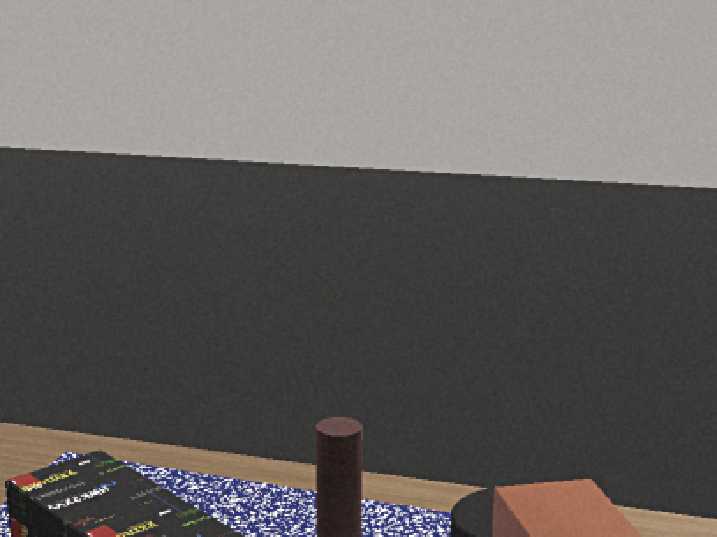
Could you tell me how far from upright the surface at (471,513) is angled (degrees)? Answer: 90°
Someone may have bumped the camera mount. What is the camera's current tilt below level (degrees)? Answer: 17°
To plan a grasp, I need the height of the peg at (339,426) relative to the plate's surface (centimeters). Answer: 5.8 cm
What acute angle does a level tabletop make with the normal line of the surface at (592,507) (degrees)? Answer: 90°
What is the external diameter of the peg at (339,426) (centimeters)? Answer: 1.8 cm
